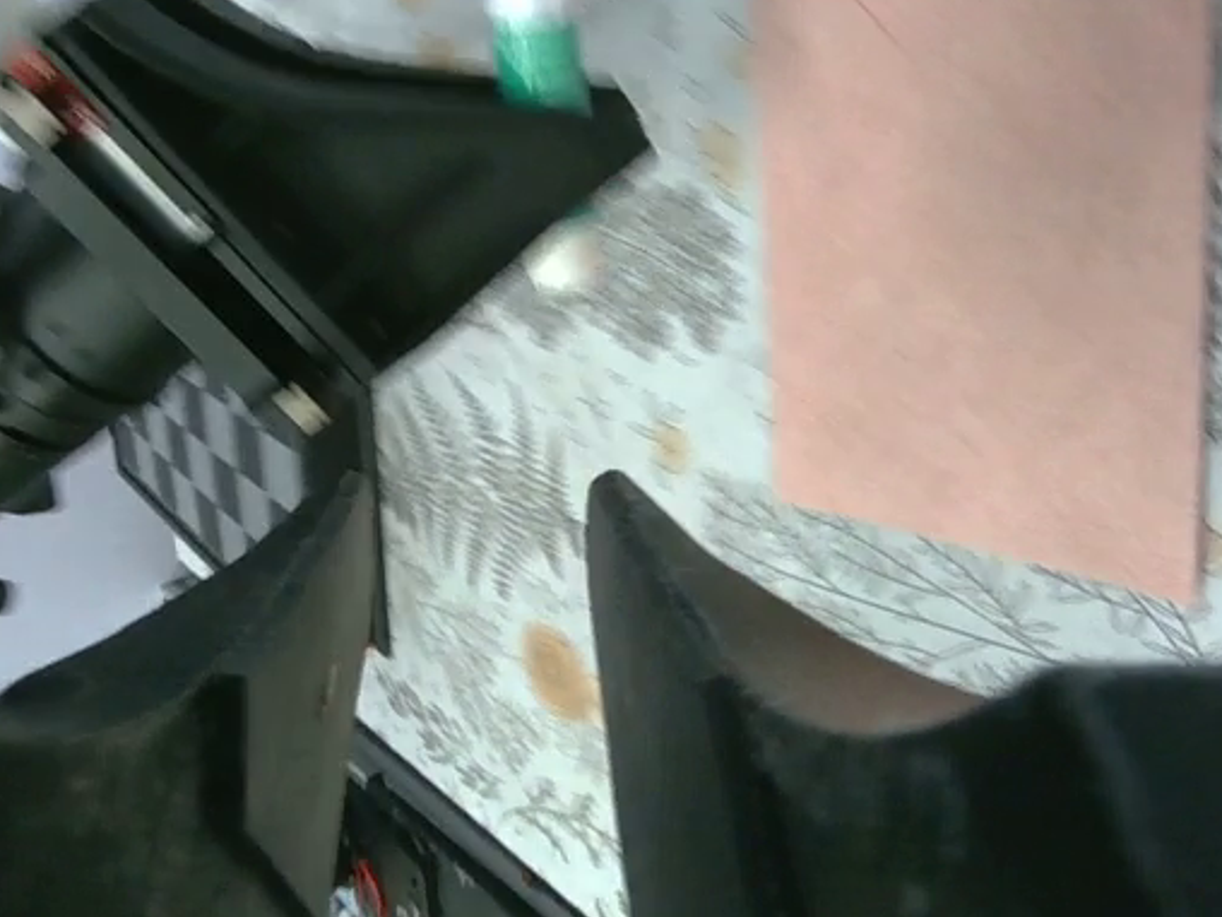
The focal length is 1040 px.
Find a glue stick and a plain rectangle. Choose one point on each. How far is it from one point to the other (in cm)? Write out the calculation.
Glue stick: at (537, 42), depth ≈ 22.0 cm
Plain rectangle: at (994, 181), depth ≈ 23.1 cm
Gap across the image ≈ 10.6 cm
Depth gap = 23.1 − 22.0 = 1.1 cm
Total distance = √(gap across the image² + depth gap²) = √(10.6² + 1.1²) = 10.7 cm
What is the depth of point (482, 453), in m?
0.43
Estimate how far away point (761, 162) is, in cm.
28.4
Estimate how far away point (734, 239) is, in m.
0.30
